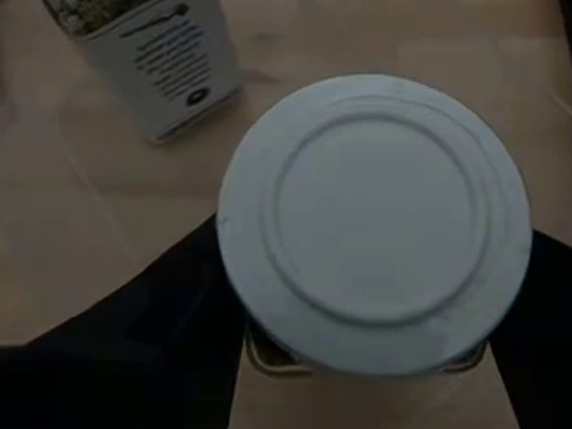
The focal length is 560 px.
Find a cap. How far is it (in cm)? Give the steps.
Pixel: (374, 216)
Opposite edges: (217, 225), (529, 225)
Span in pixels = 529 - 217 = 312 px
Actual span ≈ 4.5 cm
Depth = focal length · actual span / span in pixels = 560 · 4.5 / 312 = 8.1 cm
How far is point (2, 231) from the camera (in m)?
0.204
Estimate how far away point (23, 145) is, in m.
0.218
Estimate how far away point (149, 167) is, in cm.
21.3
